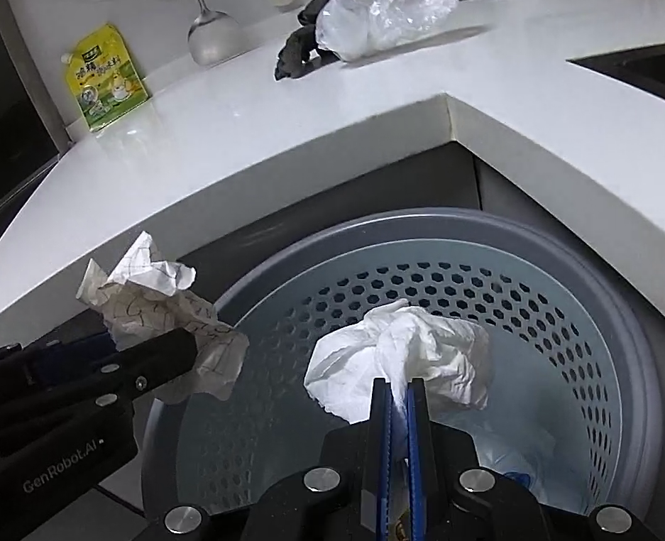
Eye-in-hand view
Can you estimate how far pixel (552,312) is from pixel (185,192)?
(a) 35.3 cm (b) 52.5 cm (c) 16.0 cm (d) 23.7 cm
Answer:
(d)
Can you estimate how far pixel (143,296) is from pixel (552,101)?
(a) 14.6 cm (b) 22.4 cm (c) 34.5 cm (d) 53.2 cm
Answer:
(b)
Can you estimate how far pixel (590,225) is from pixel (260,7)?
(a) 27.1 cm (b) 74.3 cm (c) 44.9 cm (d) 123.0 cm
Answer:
(b)
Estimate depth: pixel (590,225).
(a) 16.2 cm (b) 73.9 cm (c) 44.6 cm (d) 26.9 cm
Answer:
(a)
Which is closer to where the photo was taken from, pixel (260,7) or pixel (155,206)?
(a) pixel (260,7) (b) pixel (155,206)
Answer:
(b)
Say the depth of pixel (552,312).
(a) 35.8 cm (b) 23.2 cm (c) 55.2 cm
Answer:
(b)
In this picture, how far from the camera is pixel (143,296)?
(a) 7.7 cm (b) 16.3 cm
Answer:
(b)
